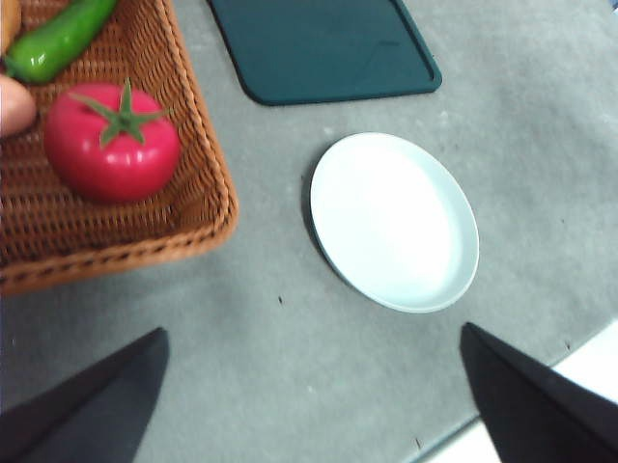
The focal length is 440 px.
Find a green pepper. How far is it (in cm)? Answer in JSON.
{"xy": [58, 39], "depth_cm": 32.7}
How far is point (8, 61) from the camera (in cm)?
30.6
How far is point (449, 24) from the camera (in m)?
0.627
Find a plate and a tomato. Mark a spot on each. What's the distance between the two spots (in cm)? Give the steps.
Plate: pixel (394, 221), depth ≈ 43.6 cm
Tomato: pixel (113, 143), depth ≈ 27.3 cm
Difference in the image plane ≈ 20.8 cm
Depth difference = 43.6 − 27.3 = 16.3 cm
Straight-line distance = √(difference in the image plane² + depth difference²) = √(20.8² + 16.3²) = 26.4 cm
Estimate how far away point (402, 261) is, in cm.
42.0
